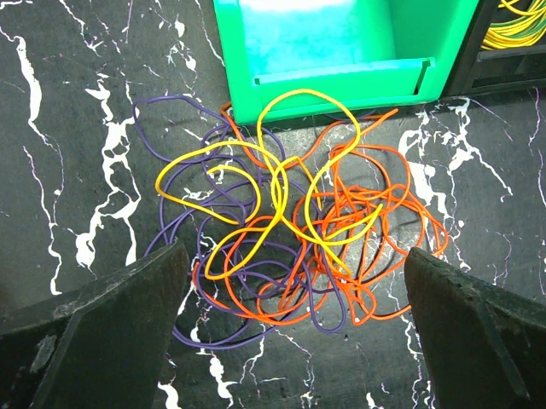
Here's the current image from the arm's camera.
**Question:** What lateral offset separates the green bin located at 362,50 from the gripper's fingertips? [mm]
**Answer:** The side-to-side move that centers the gripper on the green bin located at 362,50 is 43 millimetres to the right.

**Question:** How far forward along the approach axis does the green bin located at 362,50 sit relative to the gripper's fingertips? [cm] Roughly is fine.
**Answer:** For the fingertips to be even with the green bin located at 362,50, the arm must advance 15 centimetres.

